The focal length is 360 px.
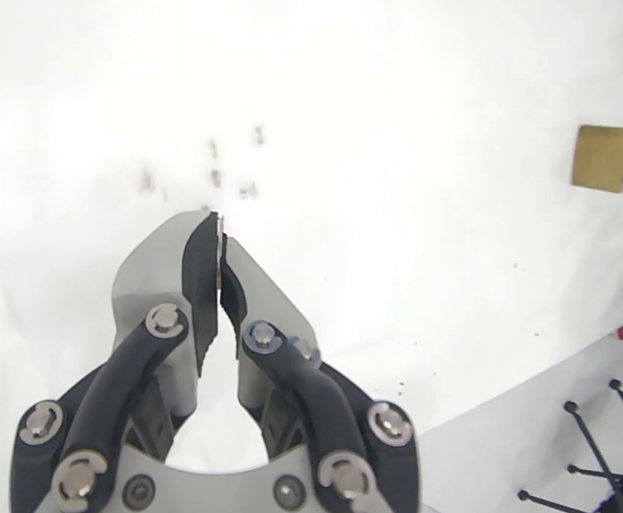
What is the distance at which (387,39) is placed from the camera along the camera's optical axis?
0.183 m

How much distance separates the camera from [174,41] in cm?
13.1

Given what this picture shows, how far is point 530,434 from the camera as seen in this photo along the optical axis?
6.720ft

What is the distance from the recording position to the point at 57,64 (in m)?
0.111

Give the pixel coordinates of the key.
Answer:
(220, 230)

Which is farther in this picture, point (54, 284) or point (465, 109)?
point (465, 109)

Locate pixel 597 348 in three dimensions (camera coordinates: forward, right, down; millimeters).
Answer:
(2070, 1428, 460)

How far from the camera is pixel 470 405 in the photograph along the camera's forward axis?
0.357 m

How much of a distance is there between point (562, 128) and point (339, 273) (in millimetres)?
197

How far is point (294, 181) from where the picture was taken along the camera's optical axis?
183 millimetres

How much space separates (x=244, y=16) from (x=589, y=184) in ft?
0.925

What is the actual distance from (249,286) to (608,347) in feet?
8.505

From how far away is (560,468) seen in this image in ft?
8.054

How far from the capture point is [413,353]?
28.8 centimetres

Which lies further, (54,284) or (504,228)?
(504,228)

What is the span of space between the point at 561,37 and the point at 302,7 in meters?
0.190

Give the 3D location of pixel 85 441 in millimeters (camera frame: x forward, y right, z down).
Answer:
(58, -41, 35)

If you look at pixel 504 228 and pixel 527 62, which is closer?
pixel 527 62
